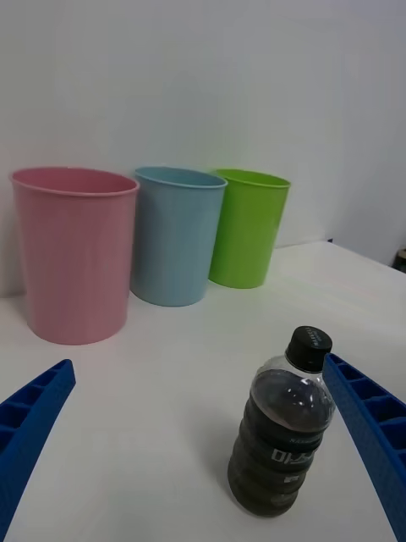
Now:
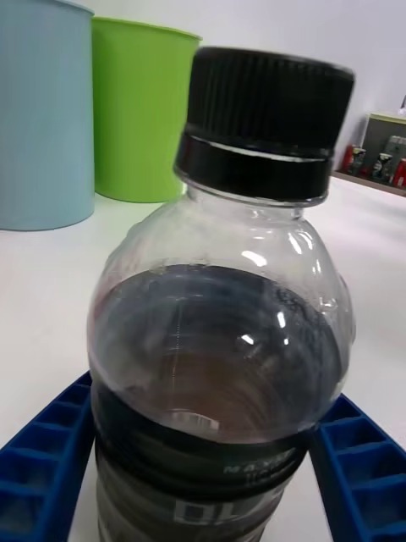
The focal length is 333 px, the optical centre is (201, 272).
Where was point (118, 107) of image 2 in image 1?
[231, 228]
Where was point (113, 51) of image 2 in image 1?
[233, 197]
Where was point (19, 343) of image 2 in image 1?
[180, 381]
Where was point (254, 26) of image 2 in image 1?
[330, 152]
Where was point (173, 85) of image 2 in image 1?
[268, 216]
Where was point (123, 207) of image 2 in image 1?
[224, 290]
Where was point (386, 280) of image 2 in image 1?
out of view
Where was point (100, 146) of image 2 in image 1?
[214, 249]
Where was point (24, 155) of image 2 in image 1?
[177, 264]
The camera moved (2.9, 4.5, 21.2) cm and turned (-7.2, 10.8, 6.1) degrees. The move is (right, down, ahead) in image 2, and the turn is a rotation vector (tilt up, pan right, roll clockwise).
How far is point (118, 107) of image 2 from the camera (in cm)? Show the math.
Same point in image 1: (231, 228)
Lens distortion: small
With the camera's turn undone = (231, 228) rotated by (7.2, -10.8, -6.1) degrees = (161, 185)
Parallax in y = 185 − 107 = 78 px
Pixels from centre = 185 − 272 = -87 px
Depth = (focal length × move down − pixels from centre × move ahead) ÷ parallax = (333 × 4.5 − (-87) × 21.2) ÷ 78 = (1498.5 − (-1844.4)) ÷ 78 = 3342.9 ÷ 78 = 42.9 cm
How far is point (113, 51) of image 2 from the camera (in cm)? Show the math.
Same point in image 1: (233, 197)
Lens distortion: small
With the camera's turn undone = (233, 197) rotated by (7.2, -10.8, -6.1) degrees = (159, 152)
Parallax in y = 152 − 51 = 101 px
Pixels from centre = 152 − 272 = -120 px
Depth = (focal length × move down − pixels from centre × move ahead) ÷ parallax = (333 × 4.5 − (-120) × 21.2) ÷ 101 = (1498.5 − (-2544)) ÷ 101 = 4042.5 ÷ 101 = 40.0 cm
